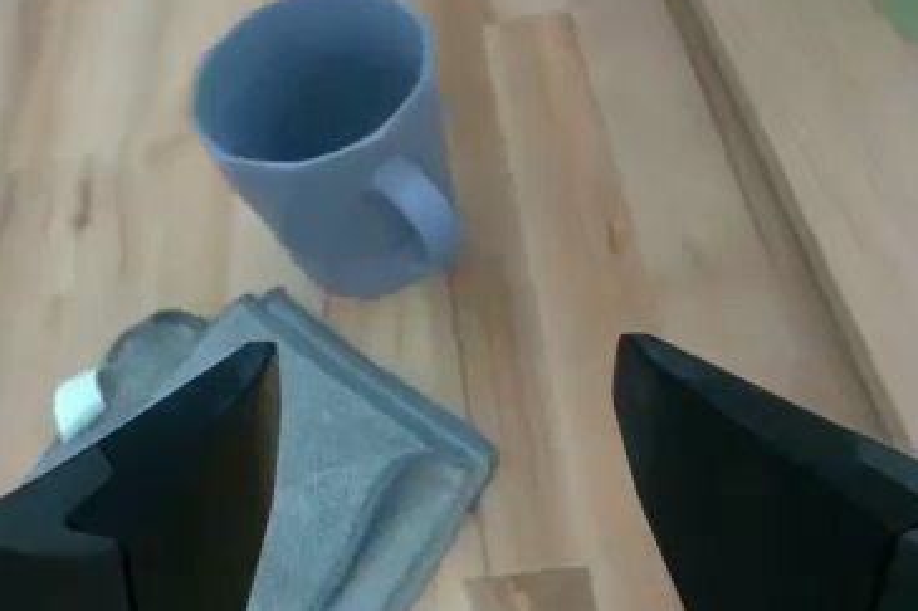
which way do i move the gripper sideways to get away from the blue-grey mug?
right

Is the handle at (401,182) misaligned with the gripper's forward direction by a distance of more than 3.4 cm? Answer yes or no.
no

